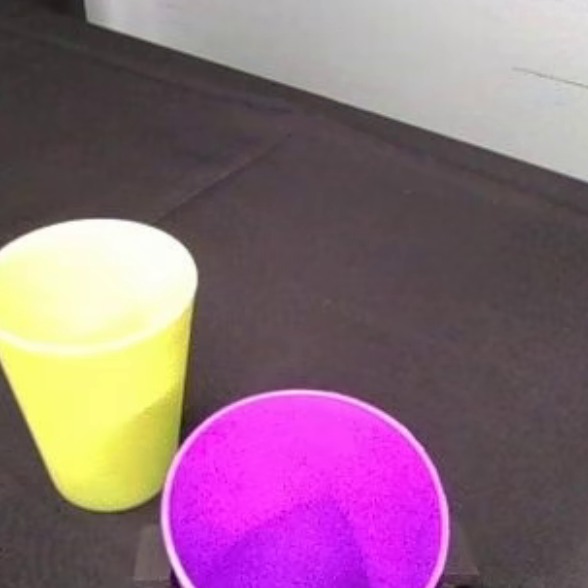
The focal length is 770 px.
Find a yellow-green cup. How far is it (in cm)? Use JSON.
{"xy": [82, 305], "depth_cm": 25.5}
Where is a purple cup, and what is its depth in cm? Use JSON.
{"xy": [307, 524], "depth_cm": 19.6}
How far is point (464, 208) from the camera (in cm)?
41.3
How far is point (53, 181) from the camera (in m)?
0.43
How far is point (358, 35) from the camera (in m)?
0.78
